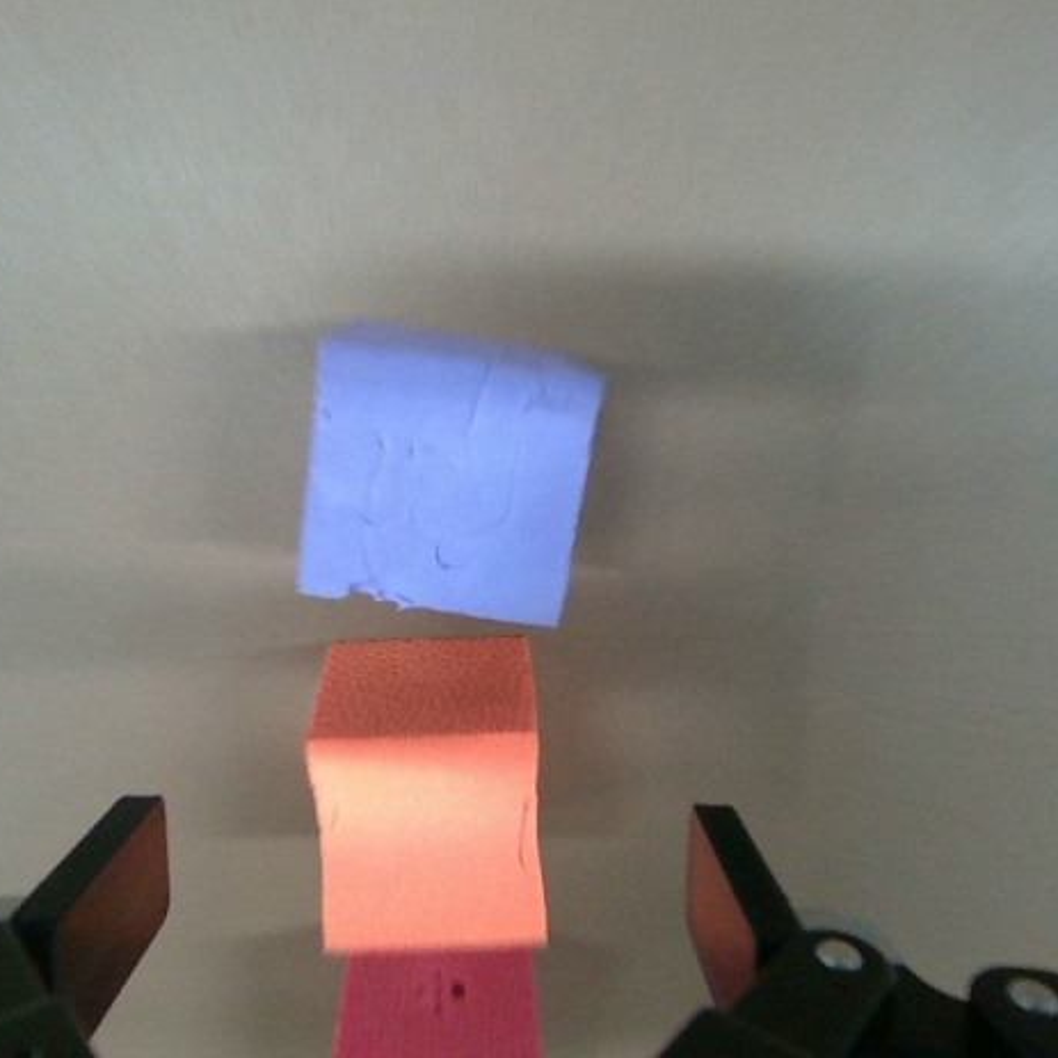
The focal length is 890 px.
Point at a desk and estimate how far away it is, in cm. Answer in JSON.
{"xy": [935, 259], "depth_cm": 24.5}
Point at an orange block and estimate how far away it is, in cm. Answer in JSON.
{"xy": [428, 819], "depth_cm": 22.1}
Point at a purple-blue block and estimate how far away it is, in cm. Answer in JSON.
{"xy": [451, 476], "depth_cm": 19.6}
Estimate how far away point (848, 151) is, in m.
0.24
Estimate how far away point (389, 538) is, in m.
0.20
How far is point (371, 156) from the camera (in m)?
0.23
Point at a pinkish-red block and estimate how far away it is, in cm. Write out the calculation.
Pixel: (433, 1008)
Endpoints: (341, 1003), (538, 1003)
Apparent span = 538 − 341 = 197 px
True span ≈ 6.0 cm
Depth = focal length × true span ÷ apparent span = 890 × 6.0 ÷ 197 = 27.1 cm
